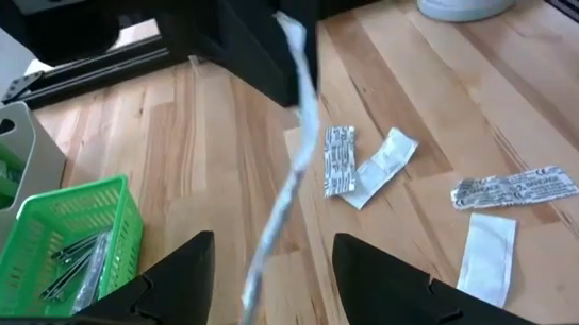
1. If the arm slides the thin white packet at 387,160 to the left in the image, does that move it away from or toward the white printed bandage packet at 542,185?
Away from
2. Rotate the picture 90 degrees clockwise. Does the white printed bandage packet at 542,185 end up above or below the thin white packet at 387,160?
Below
